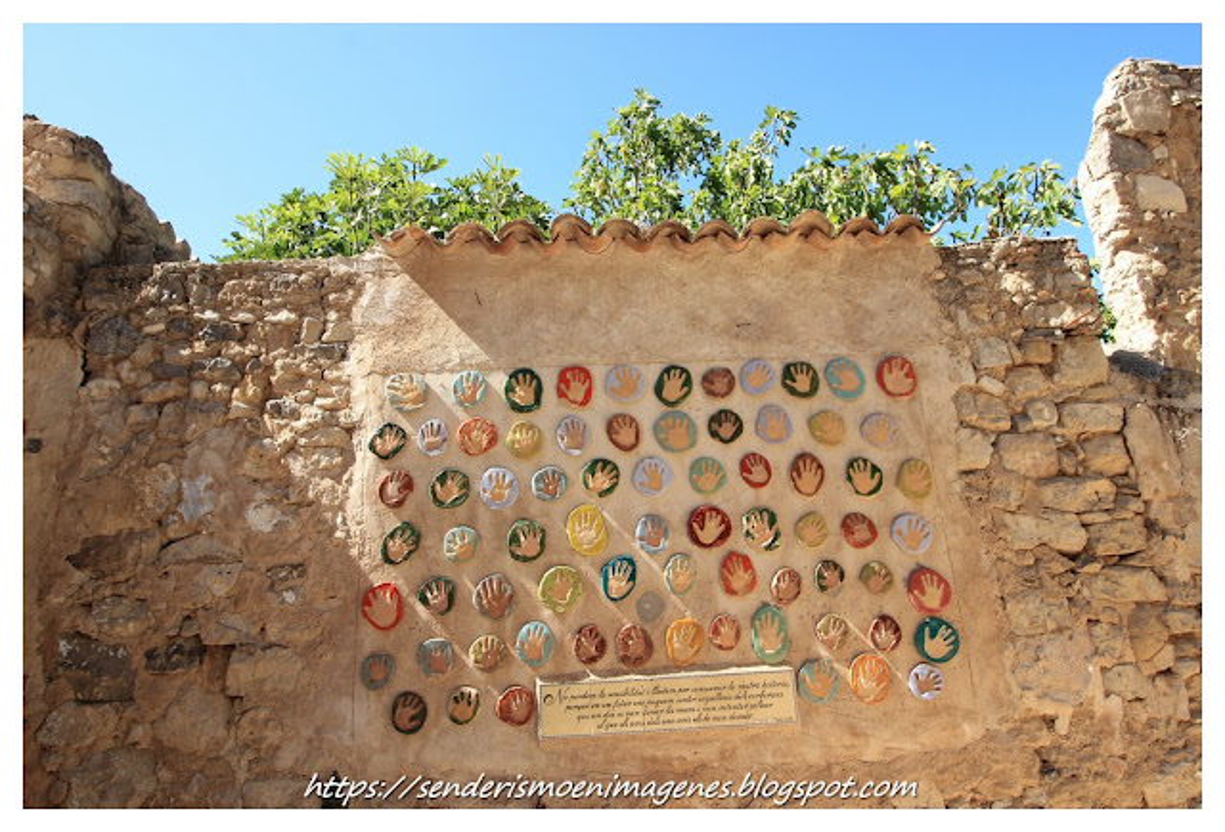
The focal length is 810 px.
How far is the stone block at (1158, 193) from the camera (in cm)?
430.9
